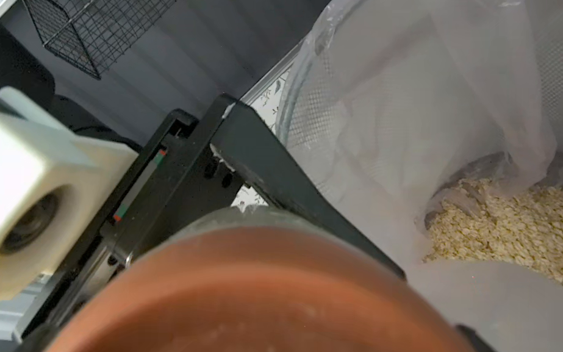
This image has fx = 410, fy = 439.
Next: the spot at pixel (175,25) or the spot at pixel (378,153), which is closer to the camera?
A. the spot at pixel (378,153) B. the spot at pixel (175,25)
A
Next: the spot at pixel (528,117) or the spot at pixel (551,229), which is closer to the camera?
A. the spot at pixel (528,117) B. the spot at pixel (551,229)
A
Next: the spot at pixel (462,218) or the spot at pixel (21,336), which is closer to the camera?
A. the spot at pixel (462,218) B. the spot at pixel (21,336)
B
camera to the spot at pixel (180,168) distance pls
A. 9 cm B. 15 cm
B
Any idea how far the spot at pixel (528,117) is from the spot at pixel (462,218)?
A. 3 cm B. 16 cm C. 5 cm D. 9 cm
B
